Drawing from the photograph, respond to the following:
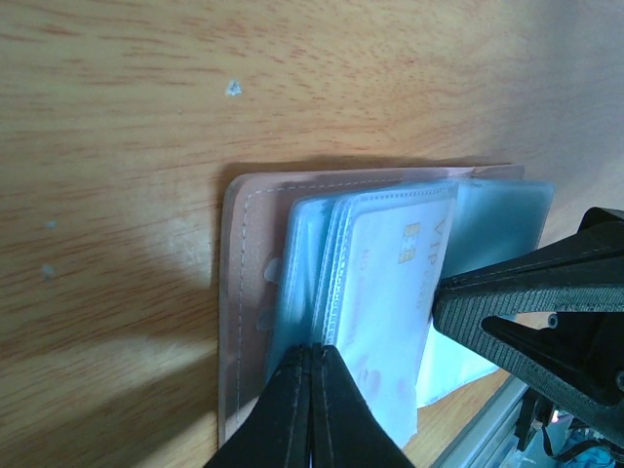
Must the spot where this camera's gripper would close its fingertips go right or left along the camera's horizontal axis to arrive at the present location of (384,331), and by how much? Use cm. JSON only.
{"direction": "right", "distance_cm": 2.1}

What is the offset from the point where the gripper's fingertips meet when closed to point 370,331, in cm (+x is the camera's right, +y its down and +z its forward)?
(1.7, -0.6, 1.1)

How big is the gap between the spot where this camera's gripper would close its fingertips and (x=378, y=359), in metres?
0.027

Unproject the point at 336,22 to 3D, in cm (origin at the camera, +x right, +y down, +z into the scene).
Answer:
(0.6, -4.6, 8.4)

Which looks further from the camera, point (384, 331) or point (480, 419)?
point (480, 419)

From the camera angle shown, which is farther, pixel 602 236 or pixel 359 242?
pixel 602 236

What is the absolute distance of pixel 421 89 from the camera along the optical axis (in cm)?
11.2

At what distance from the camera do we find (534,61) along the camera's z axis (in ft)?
0.531

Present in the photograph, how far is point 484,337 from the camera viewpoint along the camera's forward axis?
130 mm

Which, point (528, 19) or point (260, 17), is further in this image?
point (528, 19)

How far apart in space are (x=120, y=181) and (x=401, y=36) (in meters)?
0.079

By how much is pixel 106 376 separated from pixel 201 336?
19 mm

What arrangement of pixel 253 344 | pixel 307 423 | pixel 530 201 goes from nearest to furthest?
pixel 307 423, pixel 253 344, pixel 530 201

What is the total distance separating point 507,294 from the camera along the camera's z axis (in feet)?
0.400

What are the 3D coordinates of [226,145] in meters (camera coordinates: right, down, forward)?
(-0.016, -0.017, 0.074)

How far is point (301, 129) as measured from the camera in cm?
8.5

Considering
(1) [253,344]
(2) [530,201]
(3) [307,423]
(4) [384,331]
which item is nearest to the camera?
(3) [307,423]

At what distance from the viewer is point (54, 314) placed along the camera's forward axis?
0.061 m

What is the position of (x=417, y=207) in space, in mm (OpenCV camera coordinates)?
(31, -7, 107)

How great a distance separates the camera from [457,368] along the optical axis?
0.163m

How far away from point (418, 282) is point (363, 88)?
0.061 metres

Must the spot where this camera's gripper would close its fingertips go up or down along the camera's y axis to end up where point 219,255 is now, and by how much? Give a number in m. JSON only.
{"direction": "up", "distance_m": 0.029}

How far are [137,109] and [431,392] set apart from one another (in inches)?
5.91

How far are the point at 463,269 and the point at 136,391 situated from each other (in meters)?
0.120

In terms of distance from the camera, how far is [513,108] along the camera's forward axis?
15.9 cm

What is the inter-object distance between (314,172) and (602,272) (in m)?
0.098

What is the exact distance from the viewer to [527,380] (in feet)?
0.427
